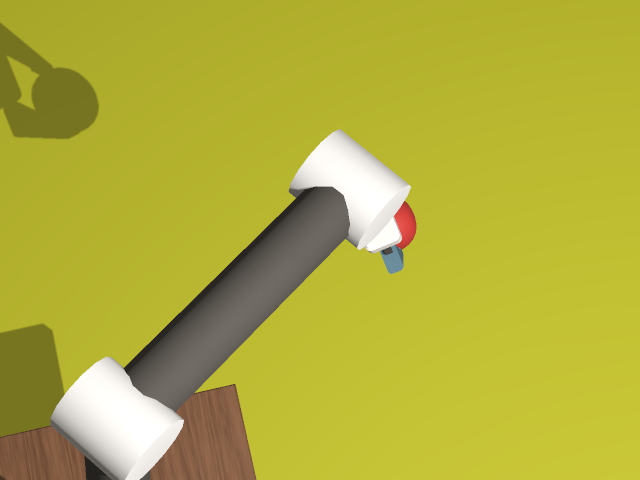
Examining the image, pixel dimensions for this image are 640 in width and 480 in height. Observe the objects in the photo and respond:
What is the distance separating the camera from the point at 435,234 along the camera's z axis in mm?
3165

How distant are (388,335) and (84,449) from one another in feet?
5.49

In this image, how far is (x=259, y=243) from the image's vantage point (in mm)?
1561

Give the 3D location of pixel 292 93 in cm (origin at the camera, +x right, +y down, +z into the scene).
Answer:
(-5.1, -27.0, 324.2)

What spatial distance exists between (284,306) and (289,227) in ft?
5.14

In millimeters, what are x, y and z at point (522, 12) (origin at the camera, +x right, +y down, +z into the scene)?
(378, -425, 3285)

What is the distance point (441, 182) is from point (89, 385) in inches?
70.63

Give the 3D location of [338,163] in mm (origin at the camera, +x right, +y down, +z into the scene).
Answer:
(17, -69, 1594)

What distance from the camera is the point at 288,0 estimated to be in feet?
10.81

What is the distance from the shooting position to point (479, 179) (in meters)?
3.19

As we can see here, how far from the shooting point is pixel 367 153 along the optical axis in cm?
161.5

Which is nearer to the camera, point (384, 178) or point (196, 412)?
point (384, 178)

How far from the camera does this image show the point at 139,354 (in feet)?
4.94

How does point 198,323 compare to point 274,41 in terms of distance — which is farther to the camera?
point 274,41

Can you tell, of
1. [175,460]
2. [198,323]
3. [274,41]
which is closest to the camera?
[198,323]

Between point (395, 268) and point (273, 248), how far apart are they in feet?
0.88

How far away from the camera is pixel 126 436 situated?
4.755ft

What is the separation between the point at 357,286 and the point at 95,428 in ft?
5.59

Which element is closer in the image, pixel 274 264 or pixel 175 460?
pixel 274 264

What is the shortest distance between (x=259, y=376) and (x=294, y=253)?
1554 millimetres

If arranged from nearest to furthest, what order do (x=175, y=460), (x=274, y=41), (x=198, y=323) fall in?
1. (x=198, y=323)
2. (x=175, y=460)
3. (x=274, y=41)

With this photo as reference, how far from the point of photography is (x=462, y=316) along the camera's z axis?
3.12 meters

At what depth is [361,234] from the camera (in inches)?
62.69
